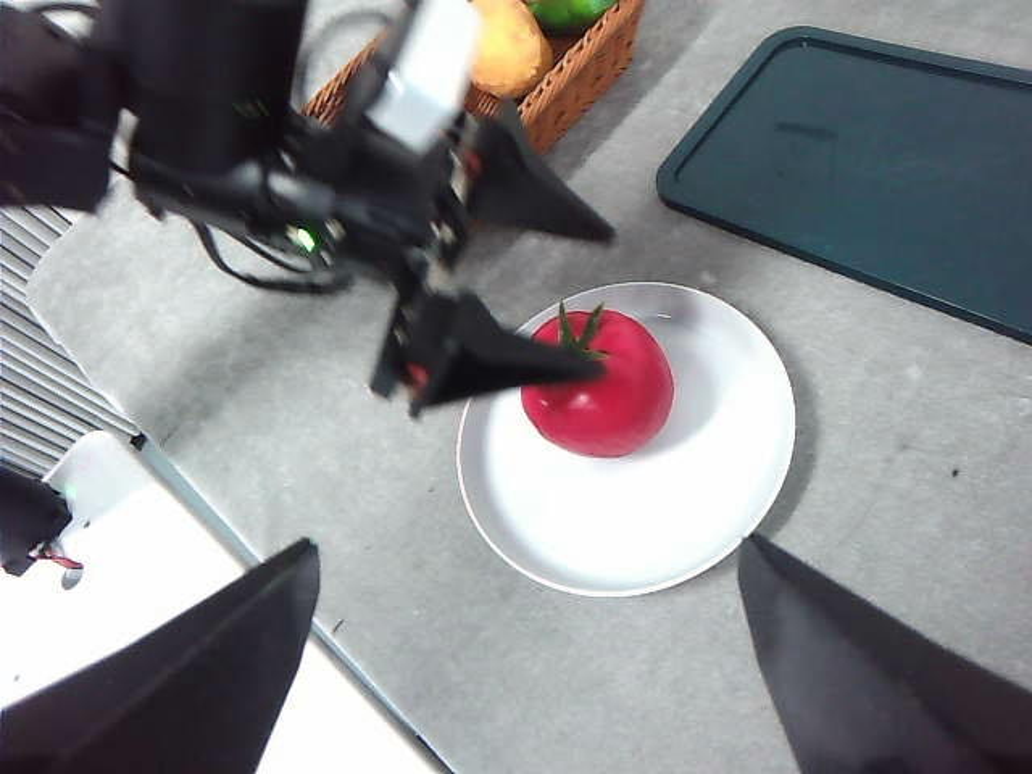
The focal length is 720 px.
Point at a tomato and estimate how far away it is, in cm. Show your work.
Pixel: (600, 389)
Edges: (583, 456), (616, 311)
Apparent size = √((616 - 583)² + (456 - 311)²) = 149 px
True size ≈ 7.6 cm
Depth = focal length · true size / apparent size = 720 · 7.6 / 149 = 36.7 cm
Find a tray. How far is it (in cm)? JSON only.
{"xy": [879, 162], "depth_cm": 42.8}
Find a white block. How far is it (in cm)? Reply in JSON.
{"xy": [121, 557], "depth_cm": 49.6}
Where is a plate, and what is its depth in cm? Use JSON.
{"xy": [710, 486], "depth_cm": 37.2}
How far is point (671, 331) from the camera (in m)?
0.423
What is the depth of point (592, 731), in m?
0.341
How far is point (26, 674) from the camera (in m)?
0.478
